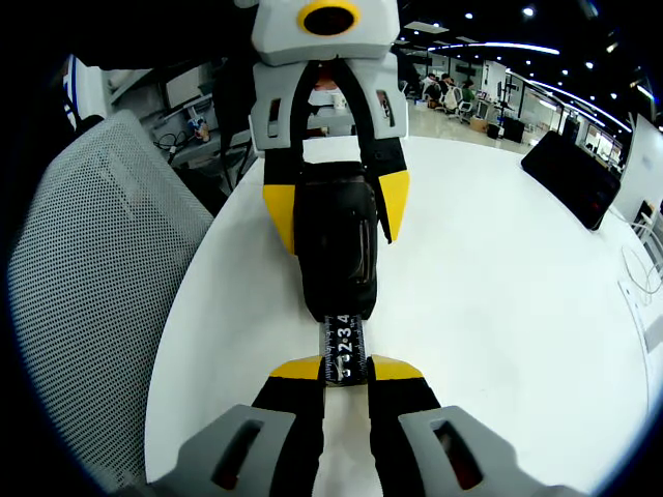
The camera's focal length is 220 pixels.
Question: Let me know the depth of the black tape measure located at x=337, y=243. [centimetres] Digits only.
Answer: 10.6

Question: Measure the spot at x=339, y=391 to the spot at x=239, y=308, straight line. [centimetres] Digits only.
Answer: 9.7

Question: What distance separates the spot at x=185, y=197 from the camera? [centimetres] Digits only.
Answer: 21.7

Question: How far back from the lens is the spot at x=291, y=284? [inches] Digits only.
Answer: 6.6

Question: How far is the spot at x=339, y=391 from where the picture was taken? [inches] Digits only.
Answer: 4.4

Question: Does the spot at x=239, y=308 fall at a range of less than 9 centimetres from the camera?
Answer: no

